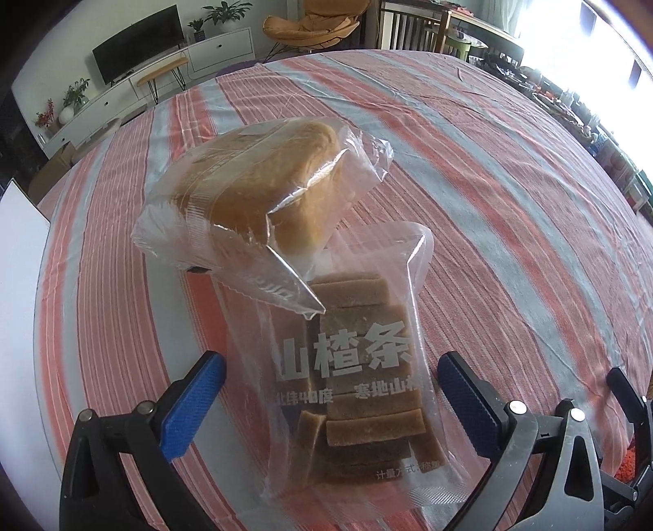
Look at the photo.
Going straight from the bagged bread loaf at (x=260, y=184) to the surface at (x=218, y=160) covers 3.4 cm.
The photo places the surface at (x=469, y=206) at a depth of 15.4 cm.
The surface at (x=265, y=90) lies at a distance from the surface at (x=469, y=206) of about 26.9 cm.
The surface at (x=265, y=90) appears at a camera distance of 23.8 cm.
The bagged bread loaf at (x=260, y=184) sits 8.5 cm from the camera.
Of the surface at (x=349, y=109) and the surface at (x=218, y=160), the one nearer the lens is the surface at (x=218, y=160).
